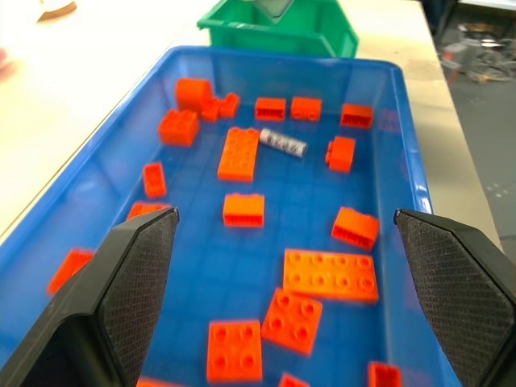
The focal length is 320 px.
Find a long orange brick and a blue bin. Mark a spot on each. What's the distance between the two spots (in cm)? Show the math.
Long orange brick: pixel (239, 152), depth: about 28.9 cm
Blue bin: pixel (406, 161), depth: about 21.5 cm
Offset across the image: about 12.0 cm
Depth offset = 28.9 - 21.5 = 7.4 cm
Total distance = sqrt(offset across the image^2 + depth offset^2) = sqrt(12.0^2 + 7.4^2) = 14.1 cm
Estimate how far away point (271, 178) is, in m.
0.279
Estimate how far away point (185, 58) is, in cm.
33.4
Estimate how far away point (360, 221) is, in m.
0.231
